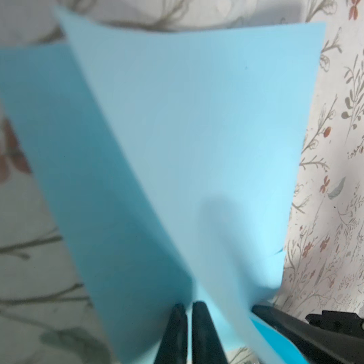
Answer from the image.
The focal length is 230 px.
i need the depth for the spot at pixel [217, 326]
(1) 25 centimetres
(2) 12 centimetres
2
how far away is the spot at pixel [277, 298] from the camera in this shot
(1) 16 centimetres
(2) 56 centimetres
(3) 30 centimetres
1
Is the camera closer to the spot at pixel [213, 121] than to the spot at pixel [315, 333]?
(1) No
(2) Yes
2
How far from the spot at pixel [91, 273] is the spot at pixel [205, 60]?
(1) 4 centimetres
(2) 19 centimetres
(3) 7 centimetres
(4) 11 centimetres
3
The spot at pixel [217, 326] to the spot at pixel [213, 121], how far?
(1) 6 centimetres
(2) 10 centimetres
2
